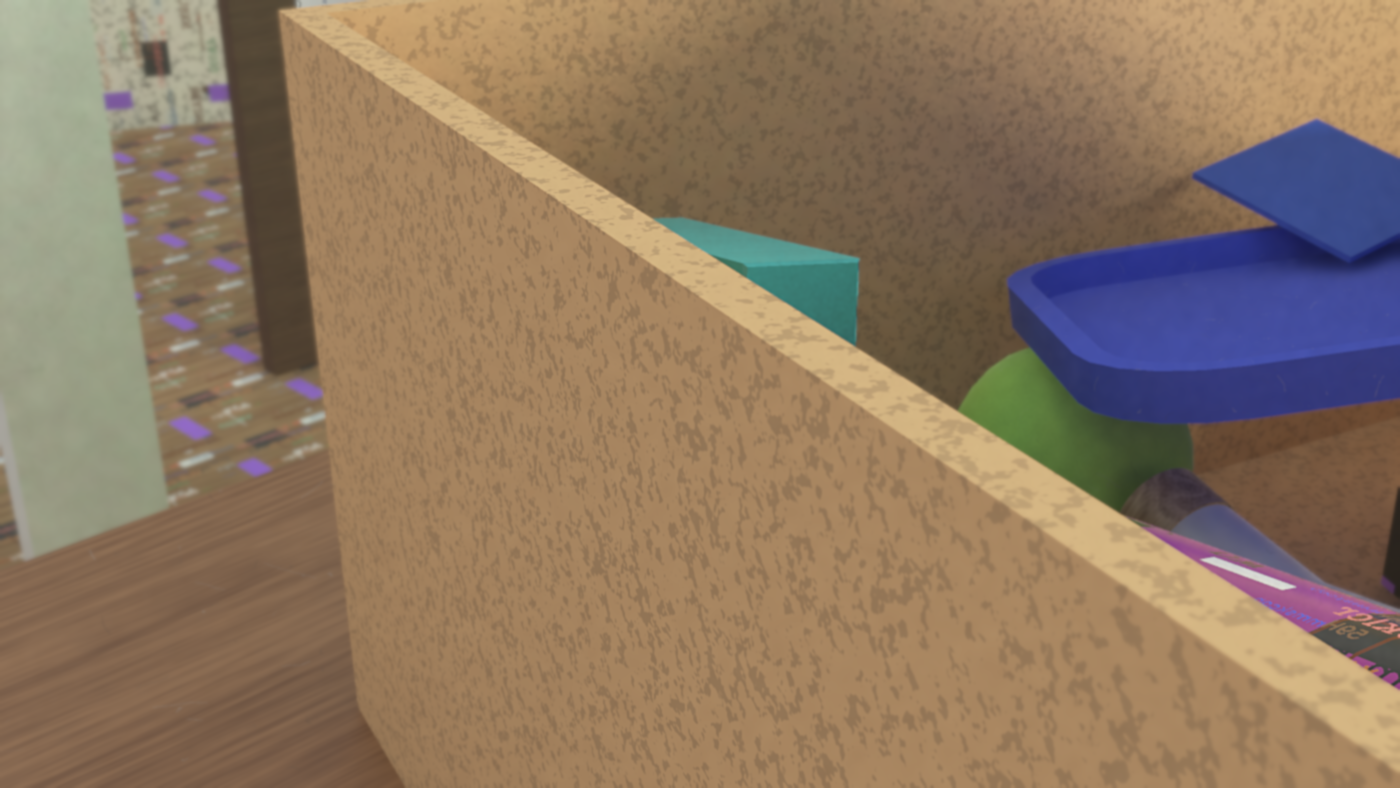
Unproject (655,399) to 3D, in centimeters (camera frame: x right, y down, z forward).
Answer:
(-0.7, 0.1, 28.0)

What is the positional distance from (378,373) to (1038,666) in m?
0.270

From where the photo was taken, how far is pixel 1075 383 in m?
0.453

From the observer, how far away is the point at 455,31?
0.466 metres

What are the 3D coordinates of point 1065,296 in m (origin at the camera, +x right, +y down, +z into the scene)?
(0.120, -0.032, 0.564)

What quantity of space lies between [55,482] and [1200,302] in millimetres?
1495

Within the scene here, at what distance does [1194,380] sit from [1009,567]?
23.7 cm

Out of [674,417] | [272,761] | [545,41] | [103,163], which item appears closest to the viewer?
[674,417]

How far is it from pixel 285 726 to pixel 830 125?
0.253 meters

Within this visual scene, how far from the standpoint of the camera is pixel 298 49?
0.441m

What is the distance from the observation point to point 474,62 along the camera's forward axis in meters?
0.472

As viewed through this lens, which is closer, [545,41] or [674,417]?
[674,417]

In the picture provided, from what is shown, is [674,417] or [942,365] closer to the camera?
[674,417]

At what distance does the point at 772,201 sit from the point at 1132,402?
0.149 m

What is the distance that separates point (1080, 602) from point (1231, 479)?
51.1cm

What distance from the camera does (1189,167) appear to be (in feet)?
2.008

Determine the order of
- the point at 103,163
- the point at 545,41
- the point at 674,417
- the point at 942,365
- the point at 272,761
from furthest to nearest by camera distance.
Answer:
1. the point at 103,163
2. the point at 942,365
3. the point at 272,761
4. the point at 545,41
5. the point at 674,417

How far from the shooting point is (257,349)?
245.0cm

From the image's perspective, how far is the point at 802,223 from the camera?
543mm

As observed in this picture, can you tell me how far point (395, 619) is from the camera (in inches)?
18.64

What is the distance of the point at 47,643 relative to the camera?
57.9 centimetres

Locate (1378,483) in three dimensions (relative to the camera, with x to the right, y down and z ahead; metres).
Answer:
(0.263, 0.035, 0.666)
